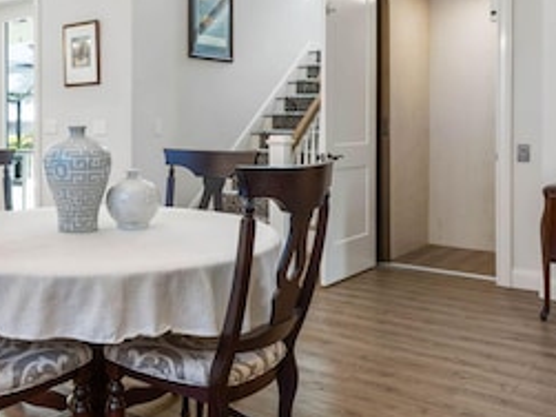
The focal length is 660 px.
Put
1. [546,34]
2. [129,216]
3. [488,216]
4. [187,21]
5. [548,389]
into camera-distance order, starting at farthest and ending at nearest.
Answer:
1. [488,216]
2. [187,21]
3. [546,34]
4. [548,389]
5. [129,216]

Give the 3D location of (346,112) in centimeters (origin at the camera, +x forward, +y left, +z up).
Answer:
(481, -44, 68)

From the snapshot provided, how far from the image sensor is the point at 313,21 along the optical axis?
23.6 ft

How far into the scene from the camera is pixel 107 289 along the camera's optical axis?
1.62m

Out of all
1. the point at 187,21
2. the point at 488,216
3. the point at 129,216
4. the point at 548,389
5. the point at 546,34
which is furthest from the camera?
the point at 488,216

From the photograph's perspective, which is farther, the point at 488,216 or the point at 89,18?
the point at 488,216

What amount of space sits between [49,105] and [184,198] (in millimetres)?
1384

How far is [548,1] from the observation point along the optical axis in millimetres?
4403

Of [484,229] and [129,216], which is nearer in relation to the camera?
[129,216]

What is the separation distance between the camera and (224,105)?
5.78 meters

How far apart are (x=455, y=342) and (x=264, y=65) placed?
3477mm

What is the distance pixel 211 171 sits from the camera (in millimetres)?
2807

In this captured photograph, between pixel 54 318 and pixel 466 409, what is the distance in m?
1.80

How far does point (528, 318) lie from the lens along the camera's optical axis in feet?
13.7

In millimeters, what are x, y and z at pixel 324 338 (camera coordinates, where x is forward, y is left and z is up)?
(3580, -198, -634)

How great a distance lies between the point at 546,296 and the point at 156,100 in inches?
109

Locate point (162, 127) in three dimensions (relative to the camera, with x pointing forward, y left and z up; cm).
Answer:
(510, 89, 63)

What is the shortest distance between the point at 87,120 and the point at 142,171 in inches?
26.2

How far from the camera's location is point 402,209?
19.5ft

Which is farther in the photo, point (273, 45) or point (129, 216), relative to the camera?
point (273, 45)

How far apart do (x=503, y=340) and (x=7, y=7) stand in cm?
483

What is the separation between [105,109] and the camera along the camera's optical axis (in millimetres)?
4918

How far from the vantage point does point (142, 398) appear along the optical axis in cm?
209
